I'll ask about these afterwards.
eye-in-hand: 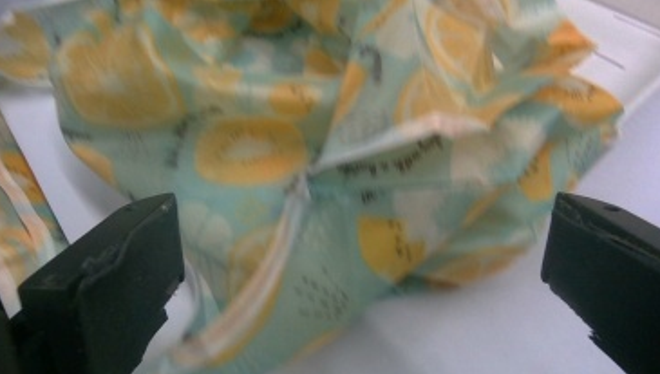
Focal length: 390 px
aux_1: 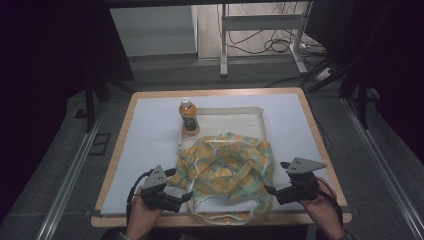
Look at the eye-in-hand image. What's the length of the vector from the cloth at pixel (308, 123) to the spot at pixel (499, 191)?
3.0 inches
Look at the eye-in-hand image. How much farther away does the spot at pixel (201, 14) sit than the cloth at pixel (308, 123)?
3.6 inches
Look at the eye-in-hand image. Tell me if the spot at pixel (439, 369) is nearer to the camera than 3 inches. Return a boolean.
false
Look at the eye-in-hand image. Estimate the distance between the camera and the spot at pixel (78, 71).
6.5 inches
